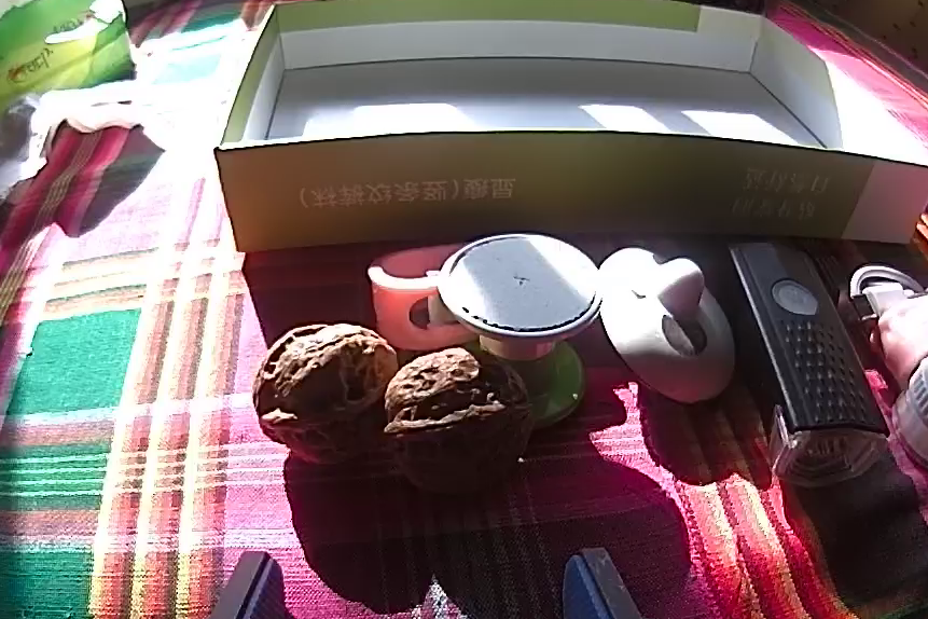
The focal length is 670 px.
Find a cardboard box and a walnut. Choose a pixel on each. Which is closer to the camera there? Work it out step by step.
Cardboard box: at (317, 143), depth ≈ 16.1 cm
Walnut: at (323, 377), depth ≈ 13.0 cm
Comparison: 13.0 < 16.1
Closer to the camera: walnut
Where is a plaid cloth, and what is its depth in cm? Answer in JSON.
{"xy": [36, 480], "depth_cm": 14.2}
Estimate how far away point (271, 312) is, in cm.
17.5
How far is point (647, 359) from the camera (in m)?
0.140
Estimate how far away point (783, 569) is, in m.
0.123
